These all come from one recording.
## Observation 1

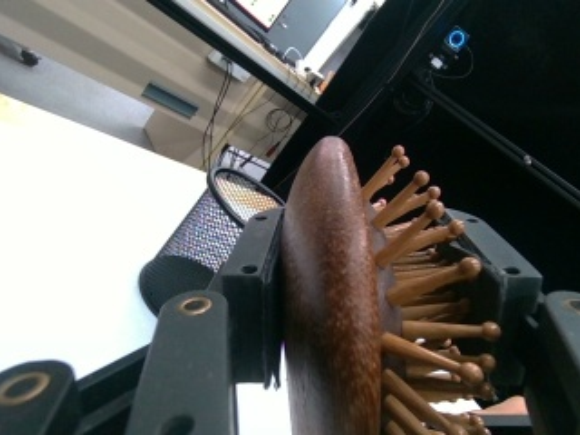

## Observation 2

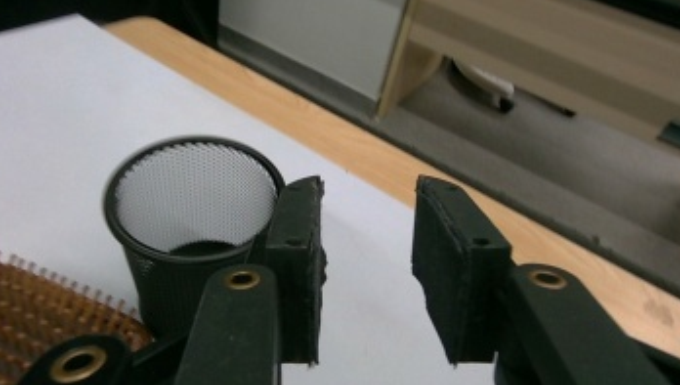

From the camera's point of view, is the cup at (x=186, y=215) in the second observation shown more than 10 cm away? Yes.
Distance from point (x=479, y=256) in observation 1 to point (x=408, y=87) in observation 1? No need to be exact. About 154 cm apart.
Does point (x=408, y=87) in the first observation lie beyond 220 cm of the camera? No.
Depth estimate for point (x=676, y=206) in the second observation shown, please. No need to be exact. I'd say 157 cm.
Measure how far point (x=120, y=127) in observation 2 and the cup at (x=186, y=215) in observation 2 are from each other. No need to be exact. About 17 cm.
